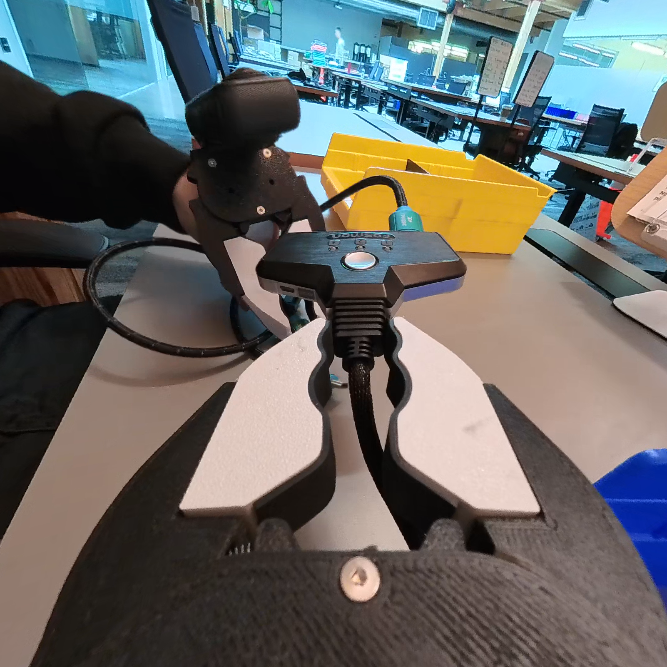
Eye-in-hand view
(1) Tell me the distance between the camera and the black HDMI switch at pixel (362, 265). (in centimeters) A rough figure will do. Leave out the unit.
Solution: 15
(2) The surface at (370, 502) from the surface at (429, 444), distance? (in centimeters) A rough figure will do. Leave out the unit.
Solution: 13
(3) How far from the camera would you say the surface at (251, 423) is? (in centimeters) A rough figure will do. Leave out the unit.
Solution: 8
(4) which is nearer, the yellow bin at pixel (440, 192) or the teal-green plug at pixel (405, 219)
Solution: teal-green plug
